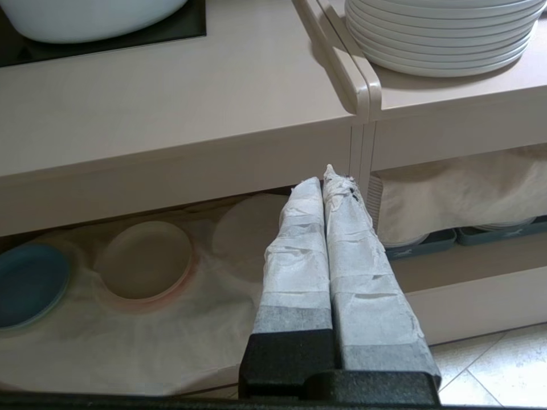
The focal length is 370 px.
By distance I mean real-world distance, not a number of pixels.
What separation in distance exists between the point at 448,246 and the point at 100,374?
805 mm

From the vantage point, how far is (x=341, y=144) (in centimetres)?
43.5

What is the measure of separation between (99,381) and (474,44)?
904 mm

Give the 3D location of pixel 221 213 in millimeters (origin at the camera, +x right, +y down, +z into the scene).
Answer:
(-123, 20, 875)

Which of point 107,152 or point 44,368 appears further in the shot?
point 44,368

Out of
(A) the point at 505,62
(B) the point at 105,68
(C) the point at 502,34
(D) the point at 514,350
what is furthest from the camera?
(D) the point at 514,350

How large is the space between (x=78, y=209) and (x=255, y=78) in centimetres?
27.3

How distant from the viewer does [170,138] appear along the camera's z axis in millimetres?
413

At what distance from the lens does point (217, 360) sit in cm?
79.9

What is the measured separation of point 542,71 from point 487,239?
0.483 meters

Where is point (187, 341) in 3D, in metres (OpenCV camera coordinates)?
(-0.177, 0.282, 0.763)

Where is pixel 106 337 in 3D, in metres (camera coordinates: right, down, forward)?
(-0.337, 0.268, 0.751)

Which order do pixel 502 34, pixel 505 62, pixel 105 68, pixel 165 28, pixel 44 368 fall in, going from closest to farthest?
pixel 502 34, pixel 505 62, pixel 105 68, pixel 165 28, pixel 44 368

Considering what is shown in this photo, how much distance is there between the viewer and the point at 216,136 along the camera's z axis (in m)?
0.405

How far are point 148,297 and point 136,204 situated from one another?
1.204 ft

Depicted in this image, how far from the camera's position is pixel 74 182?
16.62 inches

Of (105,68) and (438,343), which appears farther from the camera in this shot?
(438,343)

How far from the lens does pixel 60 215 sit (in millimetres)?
458

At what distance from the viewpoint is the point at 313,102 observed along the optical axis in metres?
0.428

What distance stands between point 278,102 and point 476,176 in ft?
1.492

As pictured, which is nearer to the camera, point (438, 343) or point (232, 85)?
point (232, 85)

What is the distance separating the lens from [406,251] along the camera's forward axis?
31.65 inches

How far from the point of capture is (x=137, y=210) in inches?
18.59
